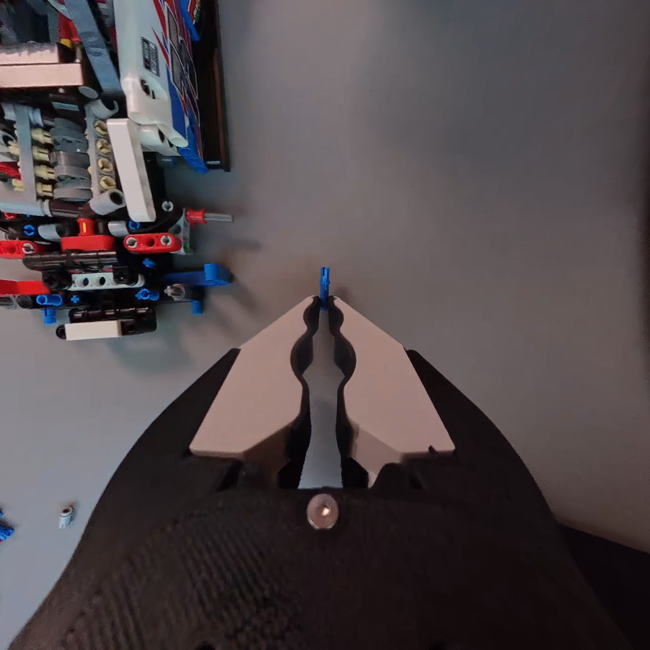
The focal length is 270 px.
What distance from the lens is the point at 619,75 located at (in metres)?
0.158

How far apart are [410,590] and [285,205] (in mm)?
163

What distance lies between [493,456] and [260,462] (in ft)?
0.179

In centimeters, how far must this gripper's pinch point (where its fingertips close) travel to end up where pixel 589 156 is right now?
17.6

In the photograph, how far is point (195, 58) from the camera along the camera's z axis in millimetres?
145

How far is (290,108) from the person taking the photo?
0.507 feet

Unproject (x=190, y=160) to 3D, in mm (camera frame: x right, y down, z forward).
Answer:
(-70, -86, 142)

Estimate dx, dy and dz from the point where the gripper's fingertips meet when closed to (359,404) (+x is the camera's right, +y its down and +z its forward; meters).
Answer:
(0.010, 0.036, -0.077)

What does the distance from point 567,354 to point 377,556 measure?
183mm

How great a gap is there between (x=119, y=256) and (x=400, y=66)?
0.596 ft

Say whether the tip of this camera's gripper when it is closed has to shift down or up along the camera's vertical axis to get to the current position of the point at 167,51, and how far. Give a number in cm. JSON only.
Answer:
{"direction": "up", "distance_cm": 10.3}

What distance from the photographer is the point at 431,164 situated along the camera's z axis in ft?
0.518

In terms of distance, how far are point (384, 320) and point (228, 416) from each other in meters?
0.111

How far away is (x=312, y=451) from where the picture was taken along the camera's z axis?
16.3cm

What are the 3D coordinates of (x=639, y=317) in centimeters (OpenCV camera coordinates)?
(18.9, -0.5, 16.4)

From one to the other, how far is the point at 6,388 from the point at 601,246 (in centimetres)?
35.7

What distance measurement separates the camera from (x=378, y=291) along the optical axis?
0.160 m

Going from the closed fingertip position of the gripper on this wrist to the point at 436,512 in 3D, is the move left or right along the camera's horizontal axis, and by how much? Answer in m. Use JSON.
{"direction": "right", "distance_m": 0.020}

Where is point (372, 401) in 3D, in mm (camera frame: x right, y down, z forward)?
(13, 21, 77)

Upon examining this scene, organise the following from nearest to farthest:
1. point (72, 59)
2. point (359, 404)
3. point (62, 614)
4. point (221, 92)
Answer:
point (62, 614)
point (359, 404)
point (72, 59)
point (221, 92)

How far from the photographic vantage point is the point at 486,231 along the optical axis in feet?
0.526

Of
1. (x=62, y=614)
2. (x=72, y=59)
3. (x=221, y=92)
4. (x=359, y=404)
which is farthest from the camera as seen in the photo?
(x=221, y=92)

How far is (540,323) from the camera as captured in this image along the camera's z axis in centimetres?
16.3

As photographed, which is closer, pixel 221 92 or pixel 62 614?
pixel 62 614

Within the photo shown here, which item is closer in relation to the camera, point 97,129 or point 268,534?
point 268,534

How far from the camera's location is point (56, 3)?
0.345 ft

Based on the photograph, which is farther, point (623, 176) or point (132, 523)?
point (623, 176)
